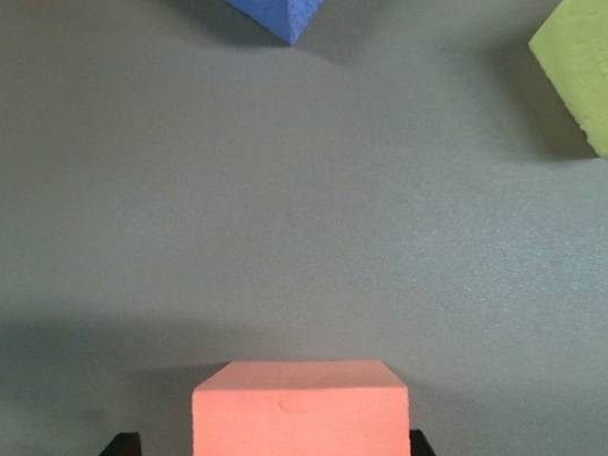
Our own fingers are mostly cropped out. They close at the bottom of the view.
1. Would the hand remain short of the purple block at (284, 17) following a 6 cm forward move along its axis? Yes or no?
no
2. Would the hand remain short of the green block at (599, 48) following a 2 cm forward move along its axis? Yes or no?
no
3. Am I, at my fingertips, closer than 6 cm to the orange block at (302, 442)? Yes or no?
yes
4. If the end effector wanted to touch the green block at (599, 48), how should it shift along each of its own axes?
right 0.118 m, up 0.141 m, forward 0.009 m
